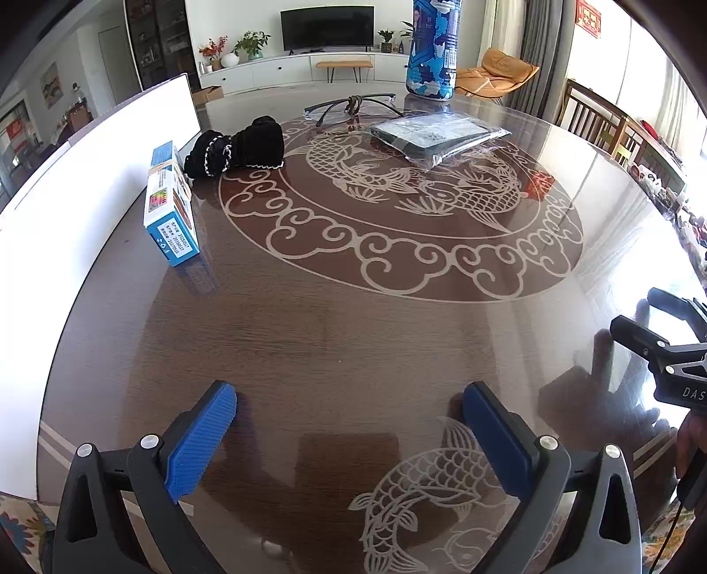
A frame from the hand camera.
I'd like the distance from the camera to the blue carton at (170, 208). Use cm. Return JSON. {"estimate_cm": 12.6}
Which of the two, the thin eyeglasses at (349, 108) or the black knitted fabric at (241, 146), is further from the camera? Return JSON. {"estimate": "thin eyeglasses"}
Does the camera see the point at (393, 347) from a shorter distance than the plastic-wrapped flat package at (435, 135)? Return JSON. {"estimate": true}
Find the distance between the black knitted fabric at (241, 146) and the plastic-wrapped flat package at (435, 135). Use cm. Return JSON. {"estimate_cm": 19.2}
